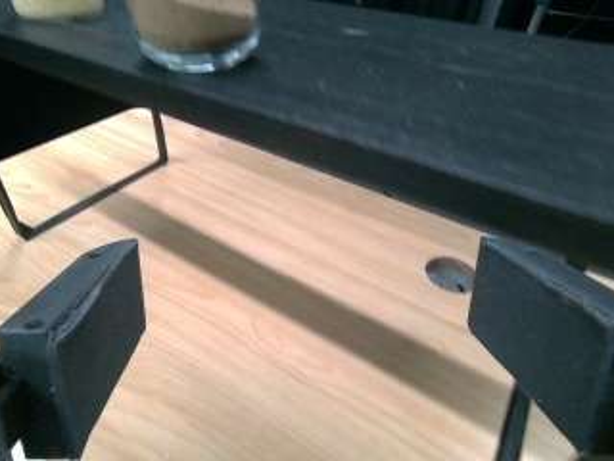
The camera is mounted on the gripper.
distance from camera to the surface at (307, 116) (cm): 14.0
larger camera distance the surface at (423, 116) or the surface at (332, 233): surface at (332, 233)
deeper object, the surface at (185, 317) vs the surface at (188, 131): surface at (188, 131)
